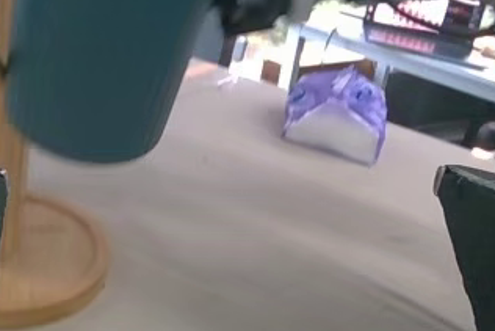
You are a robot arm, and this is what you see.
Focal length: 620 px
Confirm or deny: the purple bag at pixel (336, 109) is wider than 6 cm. yep
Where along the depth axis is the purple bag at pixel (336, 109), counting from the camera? The camera is 58.4 cm from the purple bag at pixel (336, 109).
